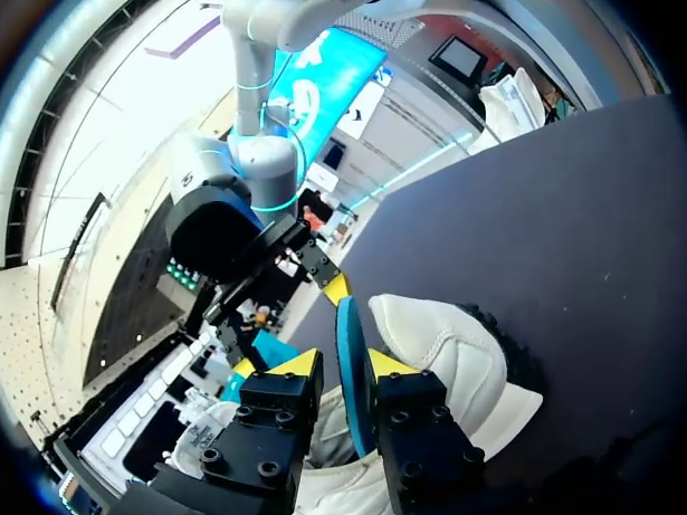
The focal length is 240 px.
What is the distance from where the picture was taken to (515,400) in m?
0.092

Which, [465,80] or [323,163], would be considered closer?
[465,80]

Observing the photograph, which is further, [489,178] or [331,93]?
[331,93]

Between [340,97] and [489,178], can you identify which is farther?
[340,97]

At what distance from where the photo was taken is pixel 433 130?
122.53 inches

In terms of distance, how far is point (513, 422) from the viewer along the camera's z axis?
8.8 cm

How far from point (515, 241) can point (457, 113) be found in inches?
70.79

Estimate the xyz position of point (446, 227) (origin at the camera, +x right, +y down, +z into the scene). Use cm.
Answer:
(16.6, -4.9, 35.6)

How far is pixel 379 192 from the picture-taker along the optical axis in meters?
5.249

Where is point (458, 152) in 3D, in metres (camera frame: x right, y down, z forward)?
(1.559, -1.429, 2.712)

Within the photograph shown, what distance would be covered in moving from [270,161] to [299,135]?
1.222 meters

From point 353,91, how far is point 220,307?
138.6 cm

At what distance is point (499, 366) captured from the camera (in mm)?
97

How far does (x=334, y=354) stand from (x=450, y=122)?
323.5 cm

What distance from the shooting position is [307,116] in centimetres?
126.2

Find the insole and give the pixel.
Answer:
(351, 333)

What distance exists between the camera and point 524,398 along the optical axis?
3.56 inches

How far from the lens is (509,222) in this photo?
21.8cm
